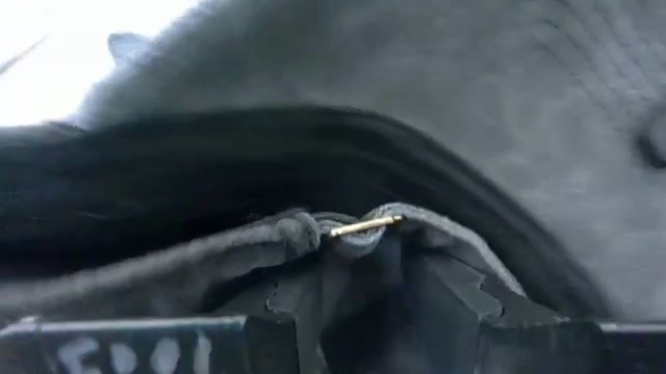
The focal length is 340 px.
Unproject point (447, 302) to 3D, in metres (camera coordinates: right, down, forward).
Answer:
(0.024, 0.024, 0.072)

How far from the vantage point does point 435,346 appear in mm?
80

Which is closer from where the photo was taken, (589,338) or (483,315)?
(589,338)

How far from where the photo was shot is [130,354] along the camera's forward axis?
0.119 ft

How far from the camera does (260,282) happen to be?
72 mm

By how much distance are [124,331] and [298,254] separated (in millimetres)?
51

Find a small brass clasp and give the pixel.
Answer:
(364, 225)

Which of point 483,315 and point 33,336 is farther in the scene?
point 483,315

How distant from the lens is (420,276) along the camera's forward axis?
87mm

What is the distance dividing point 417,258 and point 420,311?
1.4cm

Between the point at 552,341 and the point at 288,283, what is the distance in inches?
1.87

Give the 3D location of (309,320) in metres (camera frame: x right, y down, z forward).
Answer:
(-0.006, 0.029, 0.075)

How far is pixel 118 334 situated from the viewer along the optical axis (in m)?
0.035

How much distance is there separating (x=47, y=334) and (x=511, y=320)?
0.065 m

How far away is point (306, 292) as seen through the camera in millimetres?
70

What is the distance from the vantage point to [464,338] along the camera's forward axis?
0.066m

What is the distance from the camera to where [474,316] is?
2.46 inches
